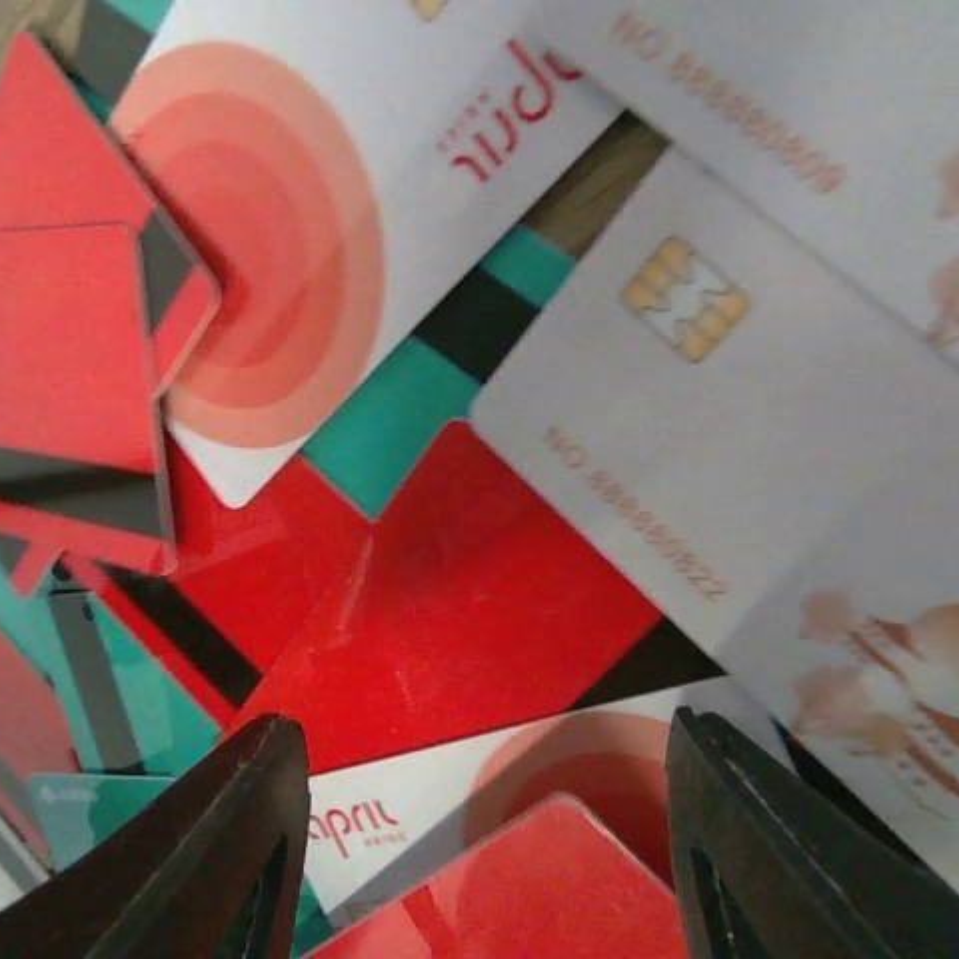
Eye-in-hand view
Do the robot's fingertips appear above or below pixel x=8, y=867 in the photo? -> In the photo, the robot's fingertips are above pixel x=8, y=867.
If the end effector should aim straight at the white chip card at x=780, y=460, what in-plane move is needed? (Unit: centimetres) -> 3.0 centimetres right and 4.0 centimetres up.
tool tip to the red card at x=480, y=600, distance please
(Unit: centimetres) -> Distance is 2.0 centimetres.
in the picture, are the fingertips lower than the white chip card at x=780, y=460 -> Yes.
